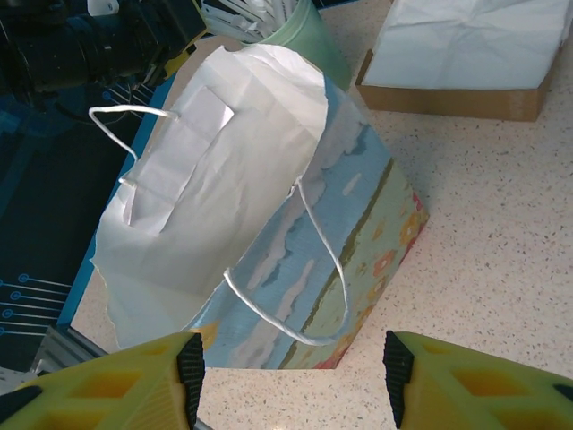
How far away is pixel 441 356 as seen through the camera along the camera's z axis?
0.074 m

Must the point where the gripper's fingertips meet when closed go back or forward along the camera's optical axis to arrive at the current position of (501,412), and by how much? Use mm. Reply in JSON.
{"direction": "back", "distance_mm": 35}

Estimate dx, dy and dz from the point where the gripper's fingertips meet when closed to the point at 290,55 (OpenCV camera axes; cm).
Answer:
(0.0, -14.2, 13.5)

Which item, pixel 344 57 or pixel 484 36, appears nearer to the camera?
pixel 484 36

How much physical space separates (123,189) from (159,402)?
0.813 ft

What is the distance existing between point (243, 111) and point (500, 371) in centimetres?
29.2

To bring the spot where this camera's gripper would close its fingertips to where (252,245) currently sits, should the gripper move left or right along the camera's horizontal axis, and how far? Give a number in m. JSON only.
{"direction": "left", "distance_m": 0.020}

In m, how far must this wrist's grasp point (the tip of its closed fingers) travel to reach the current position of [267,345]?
0.202

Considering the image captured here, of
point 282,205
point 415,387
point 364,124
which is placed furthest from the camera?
point 364,124

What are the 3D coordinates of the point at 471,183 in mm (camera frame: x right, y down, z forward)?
(209, -40, 396)

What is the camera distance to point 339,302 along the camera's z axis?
328 mm

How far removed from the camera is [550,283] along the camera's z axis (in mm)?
327

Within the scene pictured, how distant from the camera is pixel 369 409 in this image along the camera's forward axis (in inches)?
14.64

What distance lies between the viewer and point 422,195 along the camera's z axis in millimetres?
422

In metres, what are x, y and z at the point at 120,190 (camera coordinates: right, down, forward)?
(-0.135, -0.023, 0.281)

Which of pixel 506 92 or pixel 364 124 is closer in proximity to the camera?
pixel 364 124

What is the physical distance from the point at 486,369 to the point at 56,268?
881 mm

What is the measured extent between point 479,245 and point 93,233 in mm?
791

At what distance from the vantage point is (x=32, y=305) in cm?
72.9

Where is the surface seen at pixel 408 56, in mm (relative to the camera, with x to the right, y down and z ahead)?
(153, -204, 440)

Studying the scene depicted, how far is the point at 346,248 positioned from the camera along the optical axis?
11.64 inches

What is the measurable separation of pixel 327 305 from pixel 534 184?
9.96 inches

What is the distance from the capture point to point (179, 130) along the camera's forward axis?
0.955 ft

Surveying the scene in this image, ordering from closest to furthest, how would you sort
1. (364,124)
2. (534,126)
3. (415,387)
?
1. (415,387)
2. (364,124)
3. (534,126)

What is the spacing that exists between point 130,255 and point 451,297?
319 mm

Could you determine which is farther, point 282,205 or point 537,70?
point 537,70

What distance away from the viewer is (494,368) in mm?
69
